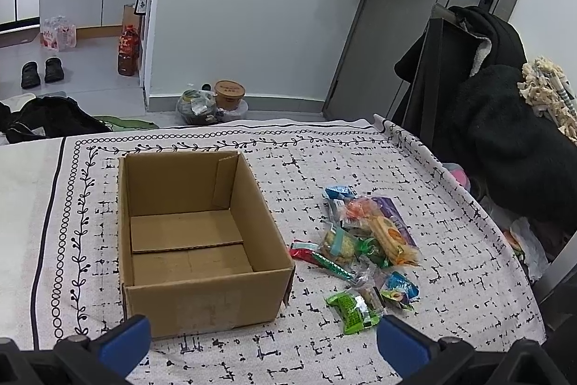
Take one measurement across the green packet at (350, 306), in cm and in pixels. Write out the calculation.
Physical size ≈ 5.3 cm
Edge pixels: (342, 291), (363, 329)
Size in the image = √((363 - 342)² + (329 - 291)²) = 43 px
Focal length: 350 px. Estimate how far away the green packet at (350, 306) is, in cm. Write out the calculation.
Distance from the camera = focal length × physical size / size in the image = 350 × 5.3 / 43 = 43.1 cm
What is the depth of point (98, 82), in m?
1.608
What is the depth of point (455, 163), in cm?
66.6
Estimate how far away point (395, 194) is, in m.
0.606
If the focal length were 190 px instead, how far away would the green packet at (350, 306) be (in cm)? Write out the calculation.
Distance from the camera = focal length × physical size / size in the image = 190 × 5.3 / 43 = 23.4 cm
